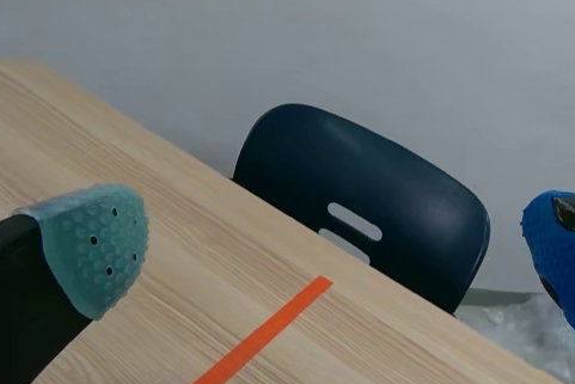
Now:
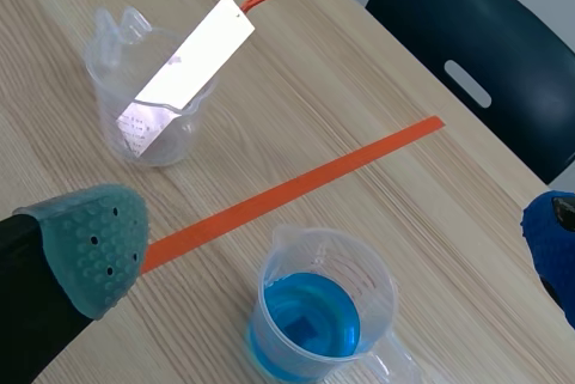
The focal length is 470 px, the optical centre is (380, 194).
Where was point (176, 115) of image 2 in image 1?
out of view
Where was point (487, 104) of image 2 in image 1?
[378, 237]
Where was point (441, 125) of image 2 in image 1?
[329, 284]
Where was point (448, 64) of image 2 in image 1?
[331, 206]
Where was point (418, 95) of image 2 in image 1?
[299, 257]
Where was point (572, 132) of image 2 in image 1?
[465, 248]
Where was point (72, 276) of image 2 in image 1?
on the gripper
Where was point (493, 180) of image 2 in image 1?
[396, 329]
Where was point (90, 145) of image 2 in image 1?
out of view
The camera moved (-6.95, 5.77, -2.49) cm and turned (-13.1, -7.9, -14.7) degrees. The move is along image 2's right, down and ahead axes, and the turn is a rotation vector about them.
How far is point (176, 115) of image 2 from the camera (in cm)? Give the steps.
Match in image 1: out of view, so can't triangulate
Depth by eye ≈ 34.2 cm
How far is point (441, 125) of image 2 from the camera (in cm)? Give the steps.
Match in image 1: (329, 284)
Lens distortion: small
Without the rotation = (329, 284) rotated by (13.1, 7.9, 14.7) degrees = (387, 169)
Shift in x = 387 − 441 = -54 px
Pixels from centre = 387 − 380 = 7 px
Depth = (focal length × move right − pixels from centre × move ahead) / shift = (470 × (-6.95) − 7 × (-2.49)) / (-54) = (-3266.5 − (-17.43)) / (-54) = -3249.07 / (-54) = 60.2 cm
